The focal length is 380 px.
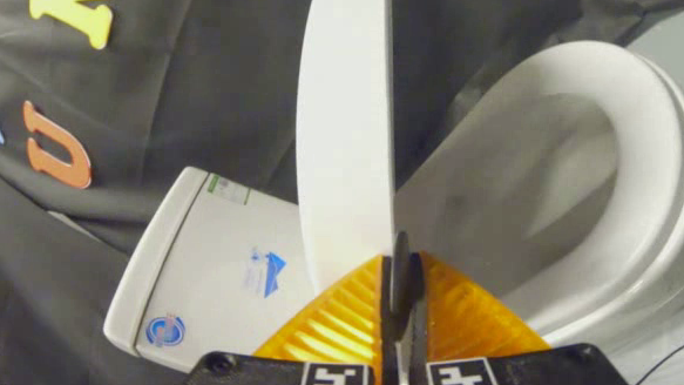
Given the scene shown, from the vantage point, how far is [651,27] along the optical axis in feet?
1.86

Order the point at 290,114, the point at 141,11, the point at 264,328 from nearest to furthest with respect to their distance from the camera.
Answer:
the point at 264,328, the point at 141,11, the point at 290,114

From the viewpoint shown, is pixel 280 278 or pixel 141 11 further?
pixel 141 11

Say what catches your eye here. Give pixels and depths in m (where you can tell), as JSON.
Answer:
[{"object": "seat ring", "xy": [636, 173]}, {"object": "white tank", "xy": [212, 271], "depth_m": 0.488}, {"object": "toilet lid", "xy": [345, 114], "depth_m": 0.137}]

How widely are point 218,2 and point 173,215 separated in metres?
0.56

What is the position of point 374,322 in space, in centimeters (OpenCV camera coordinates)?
(0.8, 4.5, 10.6)

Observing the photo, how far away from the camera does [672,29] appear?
0.50 m

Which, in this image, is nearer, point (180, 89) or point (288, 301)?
point (288, 301)

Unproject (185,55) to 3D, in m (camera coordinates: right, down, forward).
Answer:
(-0.400, -0.358, 0.823)

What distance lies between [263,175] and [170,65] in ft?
1.56

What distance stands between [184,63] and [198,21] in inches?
5.23

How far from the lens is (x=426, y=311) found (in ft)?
0.37

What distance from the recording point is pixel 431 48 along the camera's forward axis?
2.818ft

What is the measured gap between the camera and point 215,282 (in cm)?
47.7

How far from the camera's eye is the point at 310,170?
0.14 metres

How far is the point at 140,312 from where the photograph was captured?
396 millimetres

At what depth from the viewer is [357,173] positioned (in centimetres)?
13.9

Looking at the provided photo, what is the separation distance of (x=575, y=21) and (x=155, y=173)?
131.7 cm
